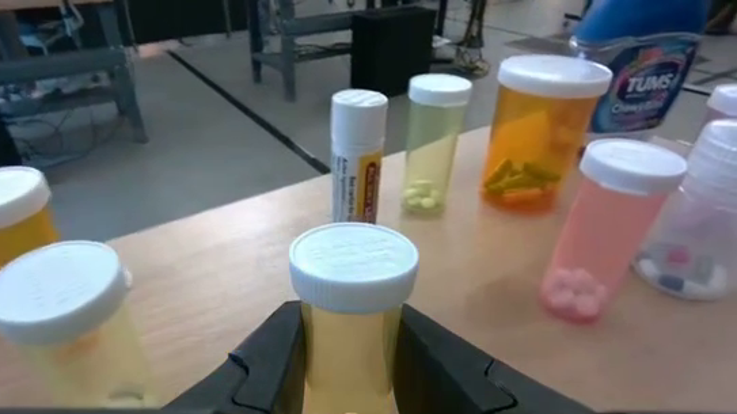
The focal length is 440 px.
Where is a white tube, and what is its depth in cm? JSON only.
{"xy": [360, 155], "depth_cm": 15.1}
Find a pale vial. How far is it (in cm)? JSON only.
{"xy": [436, 143], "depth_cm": 20.4}
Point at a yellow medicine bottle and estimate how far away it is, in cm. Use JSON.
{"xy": [350, 345], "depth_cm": 9.1}
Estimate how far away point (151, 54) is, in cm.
434.2
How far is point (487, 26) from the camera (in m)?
4.721
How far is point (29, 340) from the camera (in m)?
0.087
